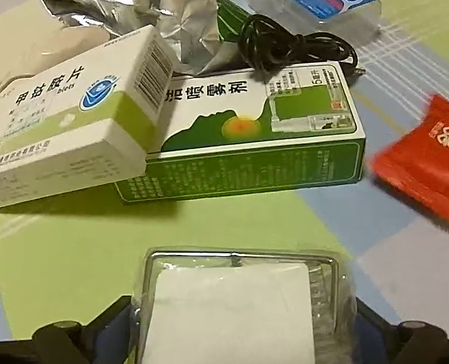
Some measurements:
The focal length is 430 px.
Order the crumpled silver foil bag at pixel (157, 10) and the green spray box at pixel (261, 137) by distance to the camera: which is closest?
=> green spray box
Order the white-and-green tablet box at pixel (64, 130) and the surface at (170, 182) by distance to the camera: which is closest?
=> white-and-green tablet box at pixel (64, 130)
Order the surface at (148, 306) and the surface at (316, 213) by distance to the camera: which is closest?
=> surface at (148, 306)
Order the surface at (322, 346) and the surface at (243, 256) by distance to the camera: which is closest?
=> surface at (322, 346)
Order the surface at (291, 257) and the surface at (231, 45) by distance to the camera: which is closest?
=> surface at (291, 257)
